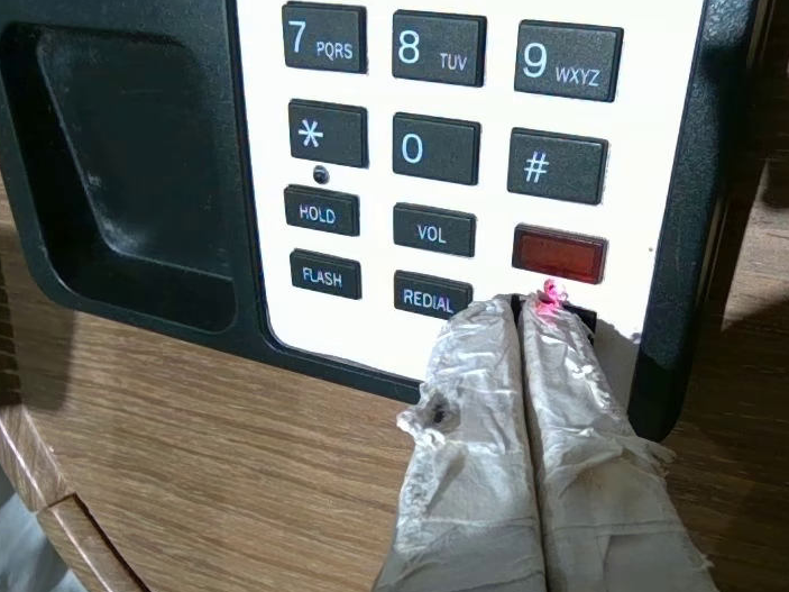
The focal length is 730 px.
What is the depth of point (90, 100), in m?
0.15
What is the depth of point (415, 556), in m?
0.09
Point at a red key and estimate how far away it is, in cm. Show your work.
Position in the image: (559, 255)
Endpoints: (514, 245), (604, 263)
Size in pixels = √((604 - 514)² + (263 - 245)²) = 92 px
Actual size ≈ 1.5 cm
Depth = focal length × actual size / size in pixels = 730 × 1.5 / 92 = 11.9 cm
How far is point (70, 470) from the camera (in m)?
0.25
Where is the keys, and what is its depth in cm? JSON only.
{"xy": [432, 152], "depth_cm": 11.7}
